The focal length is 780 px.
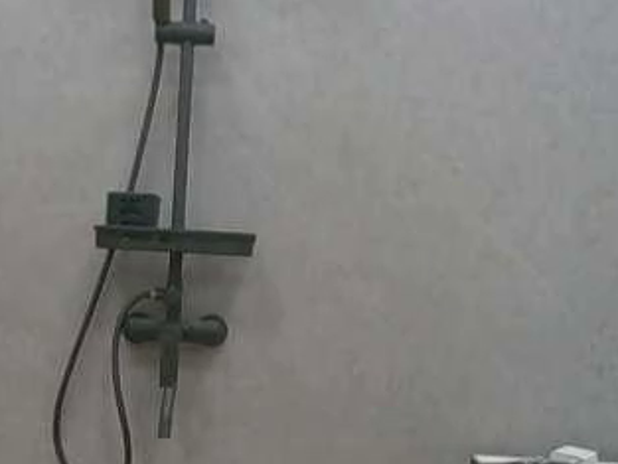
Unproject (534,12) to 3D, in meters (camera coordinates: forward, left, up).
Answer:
(1.517, -0.401, 0.390)

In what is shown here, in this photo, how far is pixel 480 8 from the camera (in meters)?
1.51

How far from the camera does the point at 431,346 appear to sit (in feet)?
4.89

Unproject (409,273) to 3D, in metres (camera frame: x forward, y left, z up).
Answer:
(1.488, -0.185, -0.081)

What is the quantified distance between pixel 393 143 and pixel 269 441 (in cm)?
60.3

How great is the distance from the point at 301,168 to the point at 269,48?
0.740ft

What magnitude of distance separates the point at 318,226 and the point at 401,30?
382 millimetres

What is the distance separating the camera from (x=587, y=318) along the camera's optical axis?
1.52 metres

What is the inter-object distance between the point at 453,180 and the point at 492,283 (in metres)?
0.20

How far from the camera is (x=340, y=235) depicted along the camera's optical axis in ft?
4.84

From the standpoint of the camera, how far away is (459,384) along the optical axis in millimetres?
1493

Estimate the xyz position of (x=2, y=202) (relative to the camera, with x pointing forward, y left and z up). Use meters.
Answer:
(1.419, 0.570, 0.057)

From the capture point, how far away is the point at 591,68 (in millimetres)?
1526

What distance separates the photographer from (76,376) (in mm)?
1423

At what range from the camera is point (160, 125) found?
144.9 cm

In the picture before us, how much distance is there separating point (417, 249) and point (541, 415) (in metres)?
0.40

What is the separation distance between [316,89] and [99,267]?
1.696 feet

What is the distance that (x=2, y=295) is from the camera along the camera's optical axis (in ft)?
4.64
